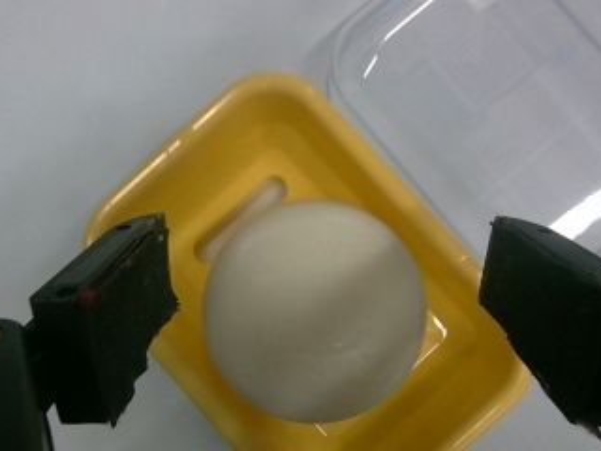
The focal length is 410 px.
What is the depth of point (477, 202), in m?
0.16
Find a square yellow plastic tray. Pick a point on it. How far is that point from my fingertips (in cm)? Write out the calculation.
Where the fingertips would meet: pixel (324, 252), depth ≈ 11.4 cm
Square yellow plastic tray: pixel (271, 134), depth ≈ 14.8 cm
Ahead = object depth - fingertip depth = 14.8 - 11.4 = 3.4 cm
Right of the fingertips ≈ -1.6 cm
Down from the fingertips ≈ -4.1 cm
Straight-line distance = √(ahead² + right² + down²) = √(3.4² + (-1.6)² + (-4.1)²) = 5.6 cm
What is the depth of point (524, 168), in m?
0.16
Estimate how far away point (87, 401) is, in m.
0.07
